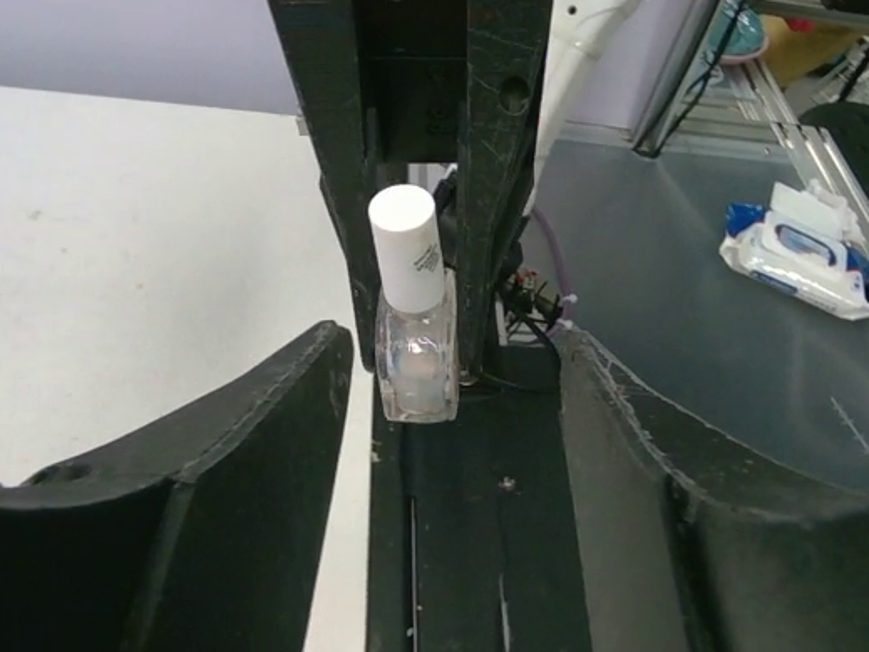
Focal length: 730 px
Prompt: Please, the length of the white cap?
Options: 33 mm | 69 mm | 16 mm | 144 mm
Response: 33 mm

Prompt: Quick one: is the bottle under 30 mm wide?
Options: No | Yes
Response: Yes

Prompt: What distance separates the white cap from the camera?
Options: 110 mm | 167 mm
Response: 167 mm

Prompt: What's the actual width across the white cap?
Response: 14 mm

Prompt: In three-dimensional space, how far apart are the white cap at (404, 206) and the bottle at (419, 374)?
Options: 48 mm | 24 mm | 97 mm
Response: 48 mm

Prompt: If I'm looking through this camera, how far away is the bottle?
Options: 43 mm | 190 mm | 90 mm
Response: 190 mm

